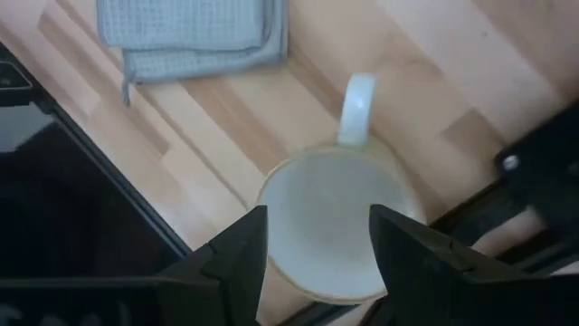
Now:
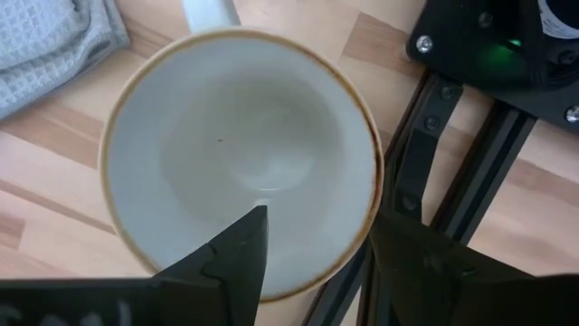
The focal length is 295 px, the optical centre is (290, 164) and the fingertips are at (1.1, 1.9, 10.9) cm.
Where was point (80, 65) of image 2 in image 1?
[247, 66]
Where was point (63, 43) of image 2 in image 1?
[243, 48]
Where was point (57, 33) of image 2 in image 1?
[243, 43]
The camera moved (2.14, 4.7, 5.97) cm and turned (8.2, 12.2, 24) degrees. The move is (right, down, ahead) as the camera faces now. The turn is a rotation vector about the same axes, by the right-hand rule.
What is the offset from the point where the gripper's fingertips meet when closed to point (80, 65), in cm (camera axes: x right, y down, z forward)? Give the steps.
Match in image 1: (247, 66)
Lens distortion: small
Without the rotation = (247, 66) rotated by (-8.2, -12.2, -24) degrees = (154, 145)
Disparity in y = 145 - 65 = 80 px
Pixels from centre = 145 - 164 = -19 px
Depth = (focal length * move down - pixels from centre * move ahead) / disparity = (295 * 4.7 - (-19) * 5.97) / 80 = (1386.5 - (-113.43)) / 80 = 1499.93 / 80 = 18.7 cm
Right of the camera ~ -13.5 cm
Down from the camera ~ -6.4 cm
Offset = (right, down, depth) - fingertips = (-13.5, -6.4, 18.7) - (1.1, 1.9, 10.9) = (-14.6, -8.3, 7.8) cm
Between the fingers? no
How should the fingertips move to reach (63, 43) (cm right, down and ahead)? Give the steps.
Match in image 1: (243, 48)
Lens distortion: small
Without the rotation = (243, 48) rotated by (-8.2, -12.2, -24) degrees = (143, 130)
Disparity in y = 130 - 43 = 87 px
Pixels from centre = 130 - 164 = -34 px
Depth = (focal length * move down - pixels from centre * move ahead) / disparity = (295 * 4.7 - (-34) * 5.97) / 87 = (1386.5 - (-202.98)) / 87 = 1589.48 / 87 = 18.3 cm
Right of the camera ~ -14.3 cm
Down from the camera ~ -7.6 cm
Offset = (right, down, depth) - fingertips = (-14.3, -7.6, 18.3) - (1.1, 1.9, 10.9) = (-15.4, -9.5, 7.4) cm
Between the fingers? no
